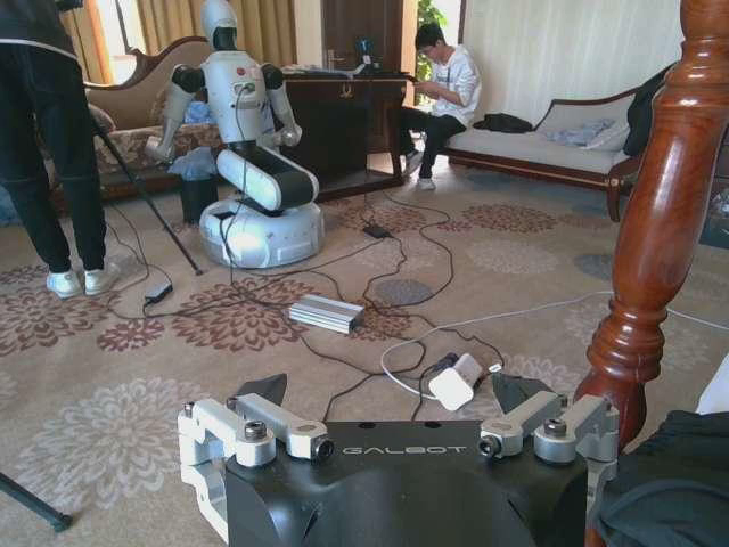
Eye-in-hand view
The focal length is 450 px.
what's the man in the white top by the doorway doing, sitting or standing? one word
sitting
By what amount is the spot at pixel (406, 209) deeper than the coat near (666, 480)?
2.7m.
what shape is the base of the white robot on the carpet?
round, like a thick disc
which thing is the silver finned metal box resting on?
The silver finned box is resting on the patterned carpet.
